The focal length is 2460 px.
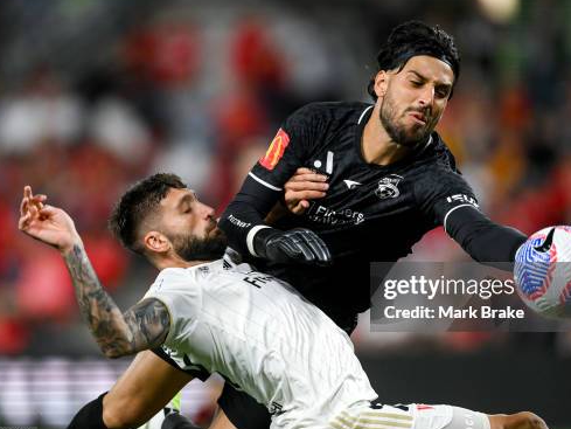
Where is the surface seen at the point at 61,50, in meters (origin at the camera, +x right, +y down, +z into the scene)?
(-2.57, -1.87, 28.18)

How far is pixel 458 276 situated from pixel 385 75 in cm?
301

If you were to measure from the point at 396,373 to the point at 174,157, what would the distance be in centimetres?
705

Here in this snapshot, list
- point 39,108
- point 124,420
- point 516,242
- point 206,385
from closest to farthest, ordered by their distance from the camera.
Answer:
point 516,242 → point 124,420 → point 206,385 → point 39,108

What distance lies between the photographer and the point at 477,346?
19658mm

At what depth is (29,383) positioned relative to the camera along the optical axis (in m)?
19.5

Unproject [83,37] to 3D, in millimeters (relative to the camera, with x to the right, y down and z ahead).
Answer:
(-2333, -2036, 28399)

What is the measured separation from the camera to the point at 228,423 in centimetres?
1161

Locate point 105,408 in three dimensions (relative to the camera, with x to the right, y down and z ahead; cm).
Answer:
(-89, 96, 1212)

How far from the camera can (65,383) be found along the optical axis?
19278 millimetres

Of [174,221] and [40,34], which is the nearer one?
[174,221]

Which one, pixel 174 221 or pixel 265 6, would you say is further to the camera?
pixel 265 6

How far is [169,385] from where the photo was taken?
1191 centimetres

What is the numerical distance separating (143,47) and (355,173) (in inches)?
671

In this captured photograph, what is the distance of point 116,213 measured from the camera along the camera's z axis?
11.7 metres

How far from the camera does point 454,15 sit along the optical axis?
27911 mm

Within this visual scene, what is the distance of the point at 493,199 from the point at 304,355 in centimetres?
1320

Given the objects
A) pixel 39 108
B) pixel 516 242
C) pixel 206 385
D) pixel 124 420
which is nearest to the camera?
pixel 516 242

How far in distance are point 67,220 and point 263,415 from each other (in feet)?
6.94

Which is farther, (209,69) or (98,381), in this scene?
(209,69)

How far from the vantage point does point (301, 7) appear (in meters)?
28.7

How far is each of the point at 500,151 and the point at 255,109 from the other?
3.20 metres

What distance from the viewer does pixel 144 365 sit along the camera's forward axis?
473 inches
